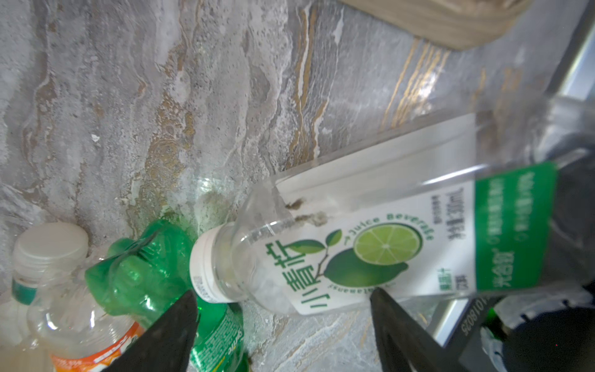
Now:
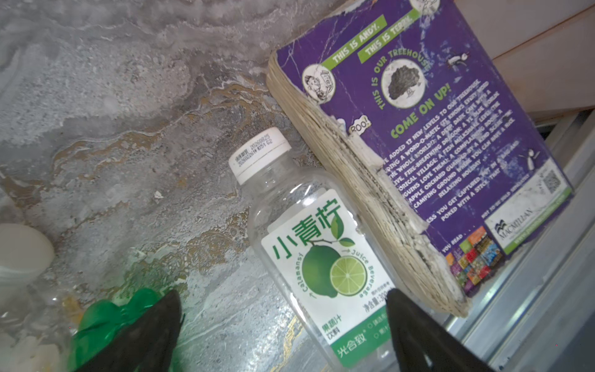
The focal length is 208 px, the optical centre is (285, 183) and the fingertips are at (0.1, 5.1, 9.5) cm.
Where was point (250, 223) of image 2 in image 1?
[177, 108]
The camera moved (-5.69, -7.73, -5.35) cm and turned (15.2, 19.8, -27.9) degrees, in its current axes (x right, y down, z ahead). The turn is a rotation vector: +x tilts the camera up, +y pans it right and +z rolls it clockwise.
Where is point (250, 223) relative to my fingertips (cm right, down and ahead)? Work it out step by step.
In image 1: (177, 108)
Lens distortion: small
With the camera's turn undone = (177, 108) rotated by (-15.2, -19.8, 27.9) degrees = (130, 90)
Shift in y = 90 - 223 = -133 px
Pixels from centre = 90 - 183 = -93 px
Depth = (focal length * move down - pixels from centre * move ahead) / shift = (208 * (-7.73) - (-93) * (-5.35)) / (-133) = (-1607.84 - 497.55) / (-133) = -2105.39 / (-133) = 15.8 cm
Right of the camera ~ -2.7 cm
Down from the camera ~ 2.9 cm
From the fingertips = (right, down, depth) - fingertips = (-2.7, 2.9, 15.8) - (0.1, 5.1, 9.5) = (-2.8, -2.2, 6.3) cm
Between the fingers? no
